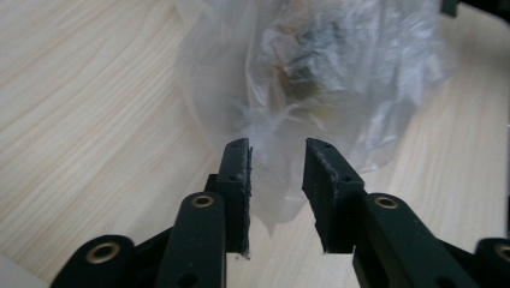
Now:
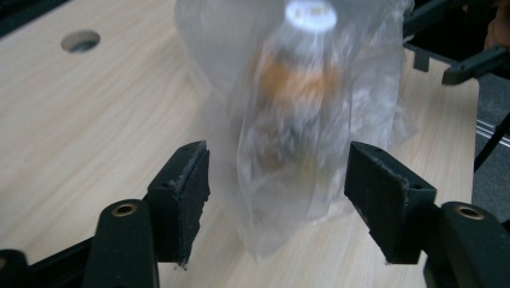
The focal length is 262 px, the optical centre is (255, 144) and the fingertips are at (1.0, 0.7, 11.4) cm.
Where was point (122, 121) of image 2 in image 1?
[86, 56]
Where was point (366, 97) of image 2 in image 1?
[399, 20]
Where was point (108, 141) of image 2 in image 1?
[68, 78]
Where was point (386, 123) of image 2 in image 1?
[420, 57]
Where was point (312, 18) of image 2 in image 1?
out of view
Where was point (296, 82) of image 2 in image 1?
out of view
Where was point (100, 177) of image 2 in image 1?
[55, 121]
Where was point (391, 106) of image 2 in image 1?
[427, 36]
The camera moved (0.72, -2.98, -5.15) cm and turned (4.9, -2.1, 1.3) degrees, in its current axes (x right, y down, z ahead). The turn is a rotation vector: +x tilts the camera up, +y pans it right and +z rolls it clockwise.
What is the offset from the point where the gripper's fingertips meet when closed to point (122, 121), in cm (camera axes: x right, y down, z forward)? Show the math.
In image 1: (86, 56)
Lens distortion: small
Without the rotation = (86, 56) rotated by (-4.9, 2.1, -1.3) degrees = (101, 85)
Disparity in y = 85 − 121 = -36 px
Pixels from centre = 85 − 144 = -59 px
Depth = (focal length × move down − pixels from centre × move ahead) / disparity = (262 × (-2.98) − (-59) × (-5.15)) / (-36) = (-780.76 − 303.85) / (-36) = -1084.61 / (-36) = 30.1 cm
Right of the camera = (x − centre x) × depth / focal length = (122 − 255) × 30.1 / 262 = -15.3 cm
Down from the camera = (y − centre y) × depth / focal length = (121 − 144) × 30.1 / 262 = -2.6 cm
From the fingertips = (right, down, depth) − fingertips = (-15.3, -2.6, 30.1) − (1.0, 0.7, 11.4) = (-16.3, -3.3, 18.7) cm
Would the fingertips close on that exact spot? no
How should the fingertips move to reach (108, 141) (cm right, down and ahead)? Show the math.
In image 1: (68, 78)
Lens distortion: small
Without the rotation = (68, 78) rotated by (-4.9, 2.1, -1.3) degrees = (84, 107)
Disparity in y = 107 − 141 = -34 px
Pixels from centre = 107 − 144 = -37 px
Depth = (focal length × move down − pixels from centre × move ahead) / disparity = (262 × (-2.98) − (-37) × (-5.15)) / (-34) = (-780.76 − 190.55) / (-34) = -971.31 / (-34) = 28.6 cm
Right of the camera = (x − centre x) × depth / focal length = (108 − 255) × 28.6 / 262 = -16.0 cm
Down from the camera = (y − centre y) × depth / focal length = (141 − 144) × 28.6 / 262 = -0.3 cm
From the fingertips = (right, down, depth) − fingertips = (-16.0, -0.3, 28.6) − (1.0, 0.7, 11.4) = (-17.0, -1.0, 17.2) cm
Would the fingertips close on that exact spot? no
